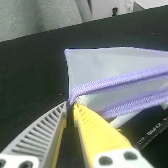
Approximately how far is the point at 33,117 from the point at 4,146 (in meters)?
0.06

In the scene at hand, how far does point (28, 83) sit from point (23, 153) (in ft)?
0.82

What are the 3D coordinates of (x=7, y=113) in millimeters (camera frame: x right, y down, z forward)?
(-129, 50, 270)

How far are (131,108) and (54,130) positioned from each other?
78 mm

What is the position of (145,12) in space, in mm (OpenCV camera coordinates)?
(150, -173, 385)

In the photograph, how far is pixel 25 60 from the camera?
13.56 inches

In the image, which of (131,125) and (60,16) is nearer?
(131,125)

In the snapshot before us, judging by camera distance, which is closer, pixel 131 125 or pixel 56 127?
pixel 56 127

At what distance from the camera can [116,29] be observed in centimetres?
35.9

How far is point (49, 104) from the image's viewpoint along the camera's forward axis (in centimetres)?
27.1

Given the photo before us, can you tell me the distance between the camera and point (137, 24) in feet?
1.18

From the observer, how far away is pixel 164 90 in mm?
144

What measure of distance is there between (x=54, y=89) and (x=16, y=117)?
79 millimetres

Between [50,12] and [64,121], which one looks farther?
[50,12]

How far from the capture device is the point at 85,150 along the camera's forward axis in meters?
0.08

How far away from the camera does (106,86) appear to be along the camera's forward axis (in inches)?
5.26

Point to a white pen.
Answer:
[121,120]

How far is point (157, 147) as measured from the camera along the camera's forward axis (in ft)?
0.65
